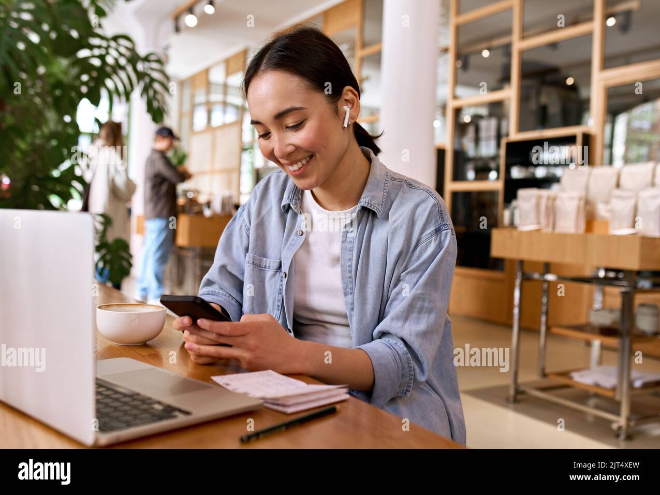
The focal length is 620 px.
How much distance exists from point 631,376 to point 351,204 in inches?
93.6

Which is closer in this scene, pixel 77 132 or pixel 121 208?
pixel 77 132

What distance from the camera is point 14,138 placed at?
252 centimetres

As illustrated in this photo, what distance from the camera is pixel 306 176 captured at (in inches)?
48.7

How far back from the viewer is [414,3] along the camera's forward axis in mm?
2743

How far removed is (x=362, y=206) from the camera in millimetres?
1232

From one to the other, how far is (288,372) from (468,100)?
574 cm

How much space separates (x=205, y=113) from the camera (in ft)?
36.3

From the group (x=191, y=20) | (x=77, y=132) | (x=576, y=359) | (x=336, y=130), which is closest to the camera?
(x=336, y=130)

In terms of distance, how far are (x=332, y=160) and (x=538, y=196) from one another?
2592mm

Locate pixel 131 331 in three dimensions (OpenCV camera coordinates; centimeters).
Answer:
(-35, 15, 110)

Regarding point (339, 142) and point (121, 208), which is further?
point (121, 208)

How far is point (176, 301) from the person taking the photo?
3.05ft

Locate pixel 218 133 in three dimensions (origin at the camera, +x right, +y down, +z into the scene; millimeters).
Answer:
(-1903, -1933, 10488)

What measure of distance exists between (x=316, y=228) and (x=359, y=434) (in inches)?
27.2

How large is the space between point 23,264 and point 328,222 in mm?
723

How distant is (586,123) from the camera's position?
5.16m

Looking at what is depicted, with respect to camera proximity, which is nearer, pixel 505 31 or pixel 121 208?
pixel 121 208

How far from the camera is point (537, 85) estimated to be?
5574mm

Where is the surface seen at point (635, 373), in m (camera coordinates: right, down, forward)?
(1.62, 0.66, 3.27)

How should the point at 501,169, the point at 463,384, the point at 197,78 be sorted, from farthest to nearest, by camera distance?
the point at 197,78
the point at 501,169
the point at 463,384

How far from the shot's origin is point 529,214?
3.58 m

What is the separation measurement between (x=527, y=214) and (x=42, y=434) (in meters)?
3.30
